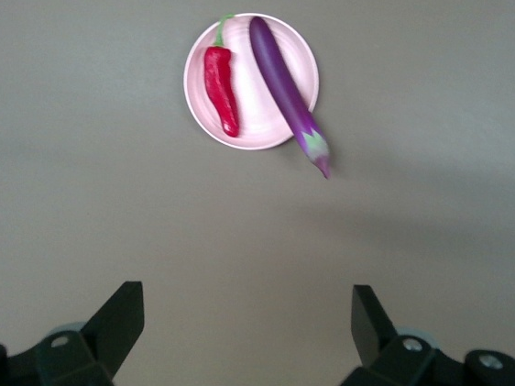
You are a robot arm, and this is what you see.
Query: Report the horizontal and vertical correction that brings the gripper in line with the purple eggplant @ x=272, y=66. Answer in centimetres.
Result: 1.3 centimeters right and 17.9 centimeters up
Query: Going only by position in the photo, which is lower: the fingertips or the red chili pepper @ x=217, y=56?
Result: the fingertips
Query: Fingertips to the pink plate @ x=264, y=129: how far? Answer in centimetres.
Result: 40.9 centimeters
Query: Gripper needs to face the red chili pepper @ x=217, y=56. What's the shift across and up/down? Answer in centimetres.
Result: 6.6 centimeters left and 19.5 centimeters up
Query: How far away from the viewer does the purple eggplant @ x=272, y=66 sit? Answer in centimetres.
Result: 49.9 centimeters
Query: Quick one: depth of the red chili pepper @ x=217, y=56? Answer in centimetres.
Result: 50.9 centimeters
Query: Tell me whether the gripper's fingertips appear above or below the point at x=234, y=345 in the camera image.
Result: above
